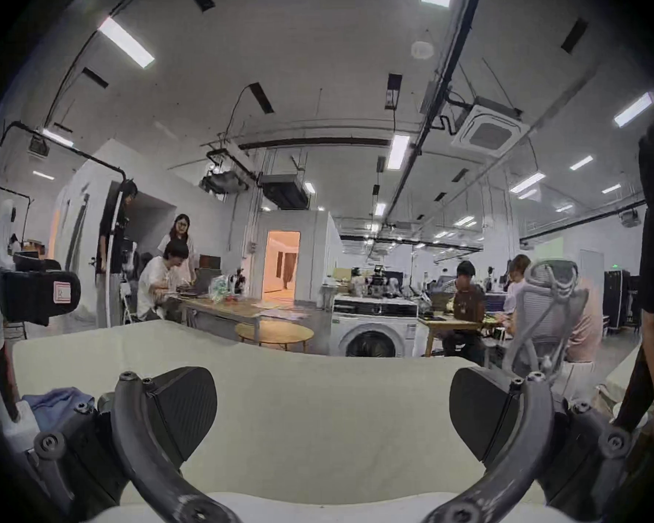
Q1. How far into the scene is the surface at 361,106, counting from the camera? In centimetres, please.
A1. approximately 424.7cm

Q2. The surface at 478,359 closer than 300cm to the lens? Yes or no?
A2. yes

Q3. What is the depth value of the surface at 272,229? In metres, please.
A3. approximately 6.569m

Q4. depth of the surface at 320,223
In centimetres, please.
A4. approximately 650.0cm

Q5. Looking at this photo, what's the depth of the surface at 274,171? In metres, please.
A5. approximately 6.577m

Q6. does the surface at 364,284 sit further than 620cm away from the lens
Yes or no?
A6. no

